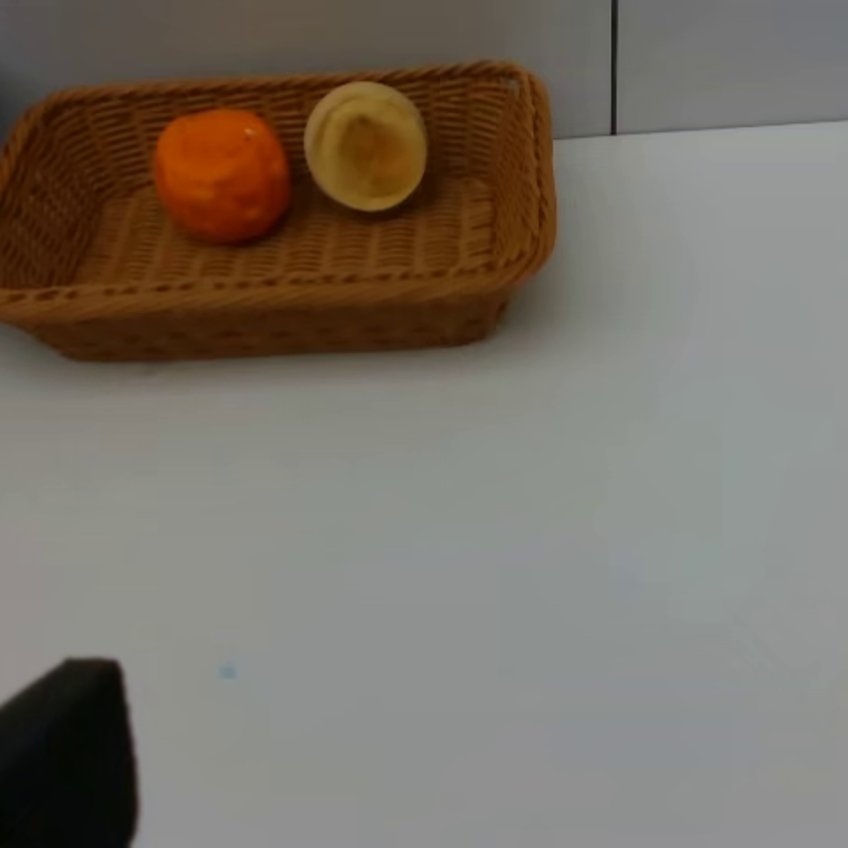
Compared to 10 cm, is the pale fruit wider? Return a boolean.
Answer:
False
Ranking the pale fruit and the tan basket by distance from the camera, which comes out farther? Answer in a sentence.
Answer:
Of the pale fruit and the tan basket, the more remote from the camera is the pale fruit.
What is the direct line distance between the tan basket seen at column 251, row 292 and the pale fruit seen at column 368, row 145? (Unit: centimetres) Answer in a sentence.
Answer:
The Euclidean distance from the tan basket to the pale fruit measures 13.2 cm.
